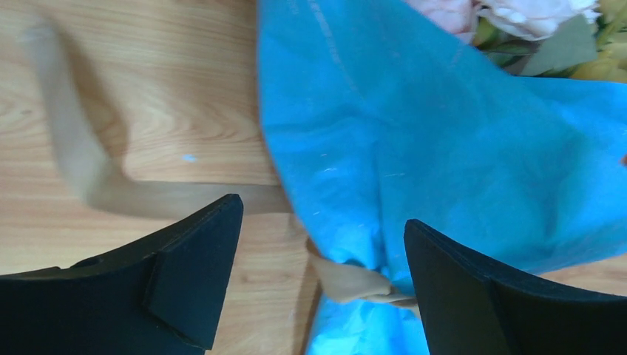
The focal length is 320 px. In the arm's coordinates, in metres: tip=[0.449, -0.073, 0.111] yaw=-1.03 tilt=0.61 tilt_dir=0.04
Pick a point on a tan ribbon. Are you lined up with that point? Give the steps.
Tan ribbon: at (118, 195)
Spot straight below the gripper: (291, 182)
Gap right in the image: about -0.106 m
Gap up in the image: about -0.013 m
Image right, in the arm's axes = (cos(yaw), sin(yaw)) = (cos(-1.03), sin(-1.03)) = (0.515, -0.857)
Image up, in the arm's axes = (-sin(yaw), cos(yaw)) = (0.857, 0.515)
Move = gap right * image right + gap up * image up = -0.106 * (0.515, -0.857) + (-0.013) * (0.857, 0.515) = (-0.066, 0.084) m
Goal = tip + move = (0.449, -0.073) + (-0.066, 0.084) = (0.383, 0.011) m
Distance to move = sqrt((-0.066)^2 + 0.084^2) = 0.107 m
Lined up (within 0.02 m)? 0.107 >= 0.02, so no
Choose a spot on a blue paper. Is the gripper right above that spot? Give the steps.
Blue paper: at (412, 134)
Spot straight below the gripper: (291, 182)
Gap right in the image: about 0.062 m
Gap up in the image: about 0.033 m
Image right, in the arm's axes = (cos(yaw), sin(yaw)) = (cos(-1.03), sin(-1.03)) = (0.515, -0.857)
Image up, in the arm's axes = (-sin(yaw), cos(yaw)) = (0.857, 0.515)
Move = gap right * image right + gap up * image up = 0.062 * (0.515, -0.857) + 0.033 * (0.857, 0.515) = (0.060, -0.036) m
Goal = tip + move = (0.449, -0.073) + (0.060, -0.036) = (0.509, -0.109) m
Distance to move = sqrt(0.060^2 + (-0.036)^2) = 0.070 m
Lined up (within 0.02 m)? 0.070 >= 0.02, so no
